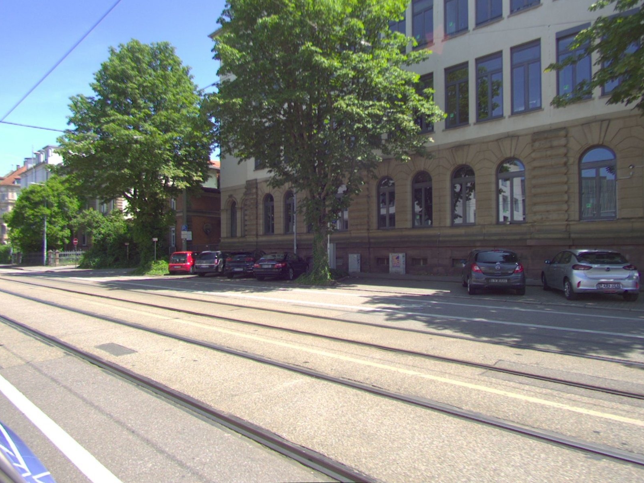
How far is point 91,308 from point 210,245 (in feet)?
94.0

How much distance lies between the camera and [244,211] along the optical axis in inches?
1198

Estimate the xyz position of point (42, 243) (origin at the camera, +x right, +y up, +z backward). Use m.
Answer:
(-31.50, -0.20, -45.77)

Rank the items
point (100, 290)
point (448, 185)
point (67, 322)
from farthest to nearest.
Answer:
point (448, 185)
point (100, 290)
point (67, 322)

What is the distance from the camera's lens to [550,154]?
55.1 feet

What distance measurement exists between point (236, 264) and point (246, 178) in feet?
39.7

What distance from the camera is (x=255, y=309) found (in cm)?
1122

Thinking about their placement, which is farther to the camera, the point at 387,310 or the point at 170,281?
the point at 170,281

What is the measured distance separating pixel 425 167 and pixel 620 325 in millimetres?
13533

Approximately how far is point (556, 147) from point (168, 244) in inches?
1350

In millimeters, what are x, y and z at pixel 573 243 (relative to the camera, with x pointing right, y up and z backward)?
(10108, -66, -16011)

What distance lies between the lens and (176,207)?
38940 mm

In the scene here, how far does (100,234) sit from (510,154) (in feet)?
110

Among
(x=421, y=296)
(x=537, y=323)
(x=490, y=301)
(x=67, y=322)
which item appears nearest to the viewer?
(x=537, y=323)

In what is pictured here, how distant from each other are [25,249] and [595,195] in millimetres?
58644

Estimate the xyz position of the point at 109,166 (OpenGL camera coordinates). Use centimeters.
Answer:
(-1273, 440, -2423)

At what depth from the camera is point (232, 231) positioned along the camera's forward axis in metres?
33.9

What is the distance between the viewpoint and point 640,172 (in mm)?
14905

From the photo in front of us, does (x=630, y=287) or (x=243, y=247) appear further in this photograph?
(x=243, y=247)

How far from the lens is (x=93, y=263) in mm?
35607

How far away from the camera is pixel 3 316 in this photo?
34.3 feet

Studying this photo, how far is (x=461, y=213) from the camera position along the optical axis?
72.0 feet

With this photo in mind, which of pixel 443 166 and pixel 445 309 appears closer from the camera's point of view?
pixel 445 309
